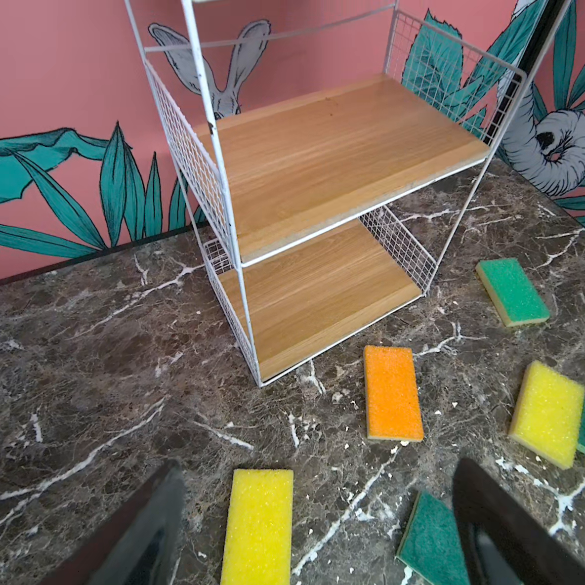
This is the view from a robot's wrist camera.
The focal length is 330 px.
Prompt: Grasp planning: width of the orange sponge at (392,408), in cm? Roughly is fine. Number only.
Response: 7

